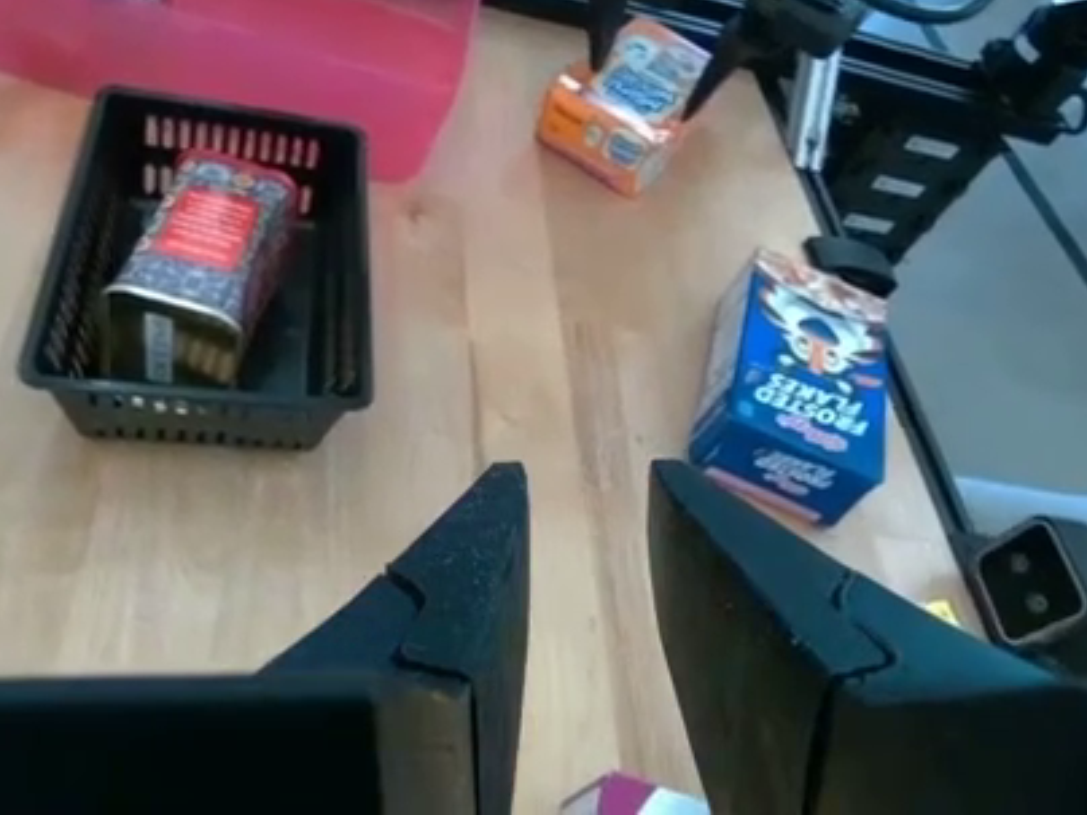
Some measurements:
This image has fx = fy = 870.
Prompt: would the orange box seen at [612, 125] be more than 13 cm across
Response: nope

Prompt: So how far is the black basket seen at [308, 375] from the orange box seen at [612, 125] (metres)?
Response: about 0.228 m

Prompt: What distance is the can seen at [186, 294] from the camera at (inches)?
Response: about 11.3 in

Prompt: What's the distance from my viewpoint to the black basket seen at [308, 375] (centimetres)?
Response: about 35.7 cm

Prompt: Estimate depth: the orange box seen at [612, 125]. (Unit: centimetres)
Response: about 47.9 cm

